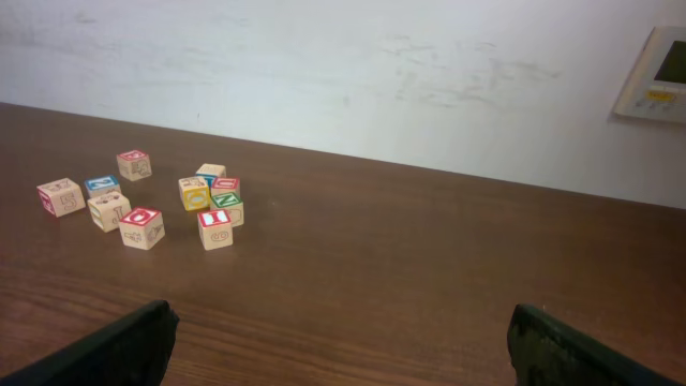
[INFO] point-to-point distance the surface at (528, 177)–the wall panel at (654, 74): 21.9 cm.
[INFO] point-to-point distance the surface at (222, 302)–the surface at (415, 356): 17.3 cm.
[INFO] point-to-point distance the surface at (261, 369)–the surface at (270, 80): 46.5 cm.
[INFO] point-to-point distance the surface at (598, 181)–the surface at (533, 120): 16.7 cm.
